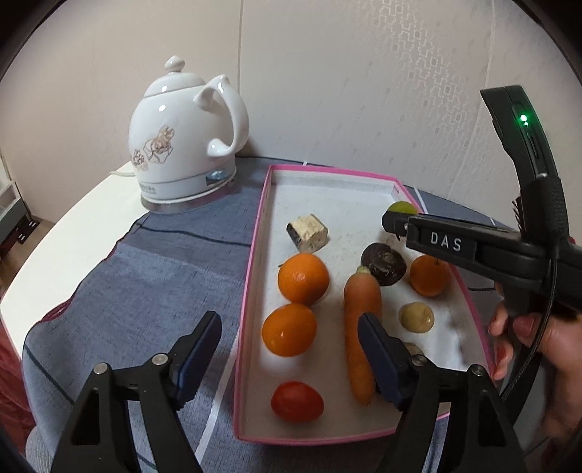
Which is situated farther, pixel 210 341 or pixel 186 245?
pixel 186 245

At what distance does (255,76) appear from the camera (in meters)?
0.262

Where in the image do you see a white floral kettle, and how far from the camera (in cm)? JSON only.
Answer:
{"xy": [185, 145], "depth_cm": 20.2}

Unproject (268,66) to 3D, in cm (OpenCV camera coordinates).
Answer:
(-3.0, -28.2, 24.7)

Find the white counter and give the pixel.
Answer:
[73,233]

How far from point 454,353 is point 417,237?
0.425 feet

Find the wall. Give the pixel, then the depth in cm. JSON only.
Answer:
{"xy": [327, 91], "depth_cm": 26.2}

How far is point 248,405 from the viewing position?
0.114 m

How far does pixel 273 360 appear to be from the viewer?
13.9cm

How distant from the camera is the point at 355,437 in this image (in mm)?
84

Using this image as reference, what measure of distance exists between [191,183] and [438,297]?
11.54 inches

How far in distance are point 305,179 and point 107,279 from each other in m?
0.272

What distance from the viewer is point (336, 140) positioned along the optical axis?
31.7 centimetres

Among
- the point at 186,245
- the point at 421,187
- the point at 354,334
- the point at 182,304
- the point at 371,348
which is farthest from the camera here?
the point at 421,187

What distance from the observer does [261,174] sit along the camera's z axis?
0.323 metres

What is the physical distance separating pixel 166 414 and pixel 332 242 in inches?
8.11

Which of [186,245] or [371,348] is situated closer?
[371,348]

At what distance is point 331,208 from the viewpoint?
0.874 feet

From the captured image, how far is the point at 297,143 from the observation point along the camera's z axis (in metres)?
0.335

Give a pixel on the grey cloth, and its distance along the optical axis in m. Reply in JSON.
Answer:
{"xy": [152, 276], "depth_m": 0.179}

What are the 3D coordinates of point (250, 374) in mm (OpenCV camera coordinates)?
(-25, 78, 130)
